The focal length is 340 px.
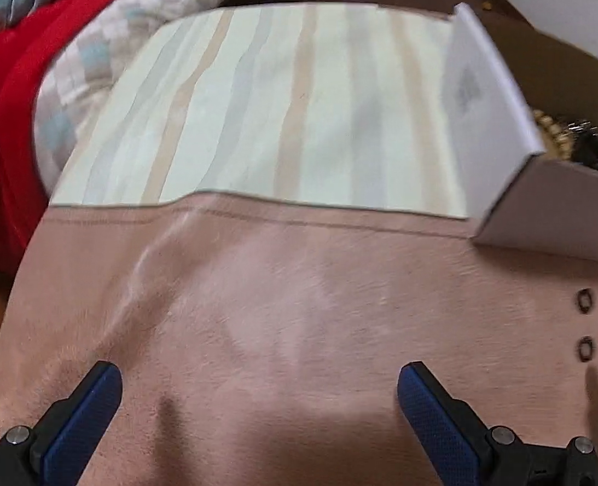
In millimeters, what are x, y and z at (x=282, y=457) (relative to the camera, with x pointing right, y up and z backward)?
(-5, -86, -116)

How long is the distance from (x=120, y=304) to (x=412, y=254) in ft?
0.47

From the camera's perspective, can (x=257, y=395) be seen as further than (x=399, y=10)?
No

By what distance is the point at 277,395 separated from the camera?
0.13 meters

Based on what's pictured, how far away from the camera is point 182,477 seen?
0.11 metres

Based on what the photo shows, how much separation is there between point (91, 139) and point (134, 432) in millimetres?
202

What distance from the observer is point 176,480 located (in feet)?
0.36

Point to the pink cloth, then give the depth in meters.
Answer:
[255, 305], 0.145 meters

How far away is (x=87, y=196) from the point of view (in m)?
0.18

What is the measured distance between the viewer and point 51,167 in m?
0.22

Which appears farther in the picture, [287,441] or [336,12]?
[336,12]

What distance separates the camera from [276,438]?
119 mm

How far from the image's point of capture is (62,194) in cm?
18.4

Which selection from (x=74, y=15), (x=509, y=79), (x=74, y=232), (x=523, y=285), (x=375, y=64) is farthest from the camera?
(x=74, y=15)

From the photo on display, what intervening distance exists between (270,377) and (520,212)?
127mm

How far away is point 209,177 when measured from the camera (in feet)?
0.58

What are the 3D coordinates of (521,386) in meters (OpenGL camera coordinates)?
(0.105, -0.063, -0.120)

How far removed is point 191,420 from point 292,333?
0.191 ft

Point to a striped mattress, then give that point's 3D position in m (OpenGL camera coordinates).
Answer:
(283,102), at (-0.008, 0.089, -0.200)
